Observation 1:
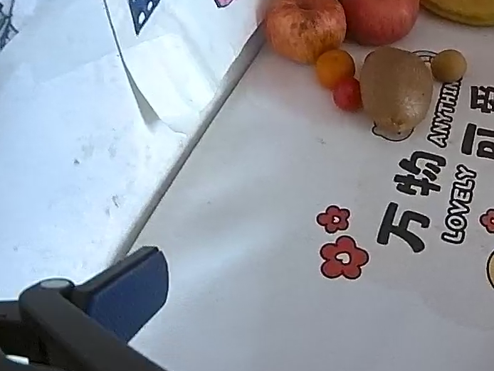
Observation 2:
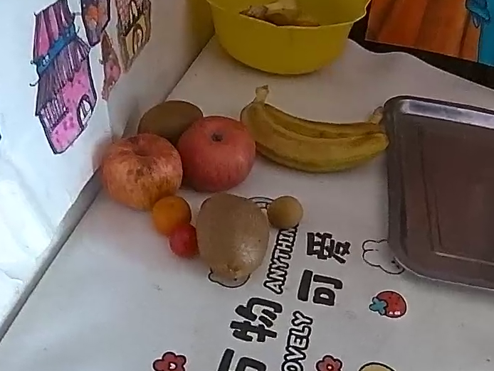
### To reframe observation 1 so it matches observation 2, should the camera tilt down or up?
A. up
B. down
A.

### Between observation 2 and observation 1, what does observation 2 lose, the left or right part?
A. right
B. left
B.

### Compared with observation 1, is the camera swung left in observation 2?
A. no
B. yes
A.

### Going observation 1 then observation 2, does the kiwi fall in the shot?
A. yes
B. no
A.

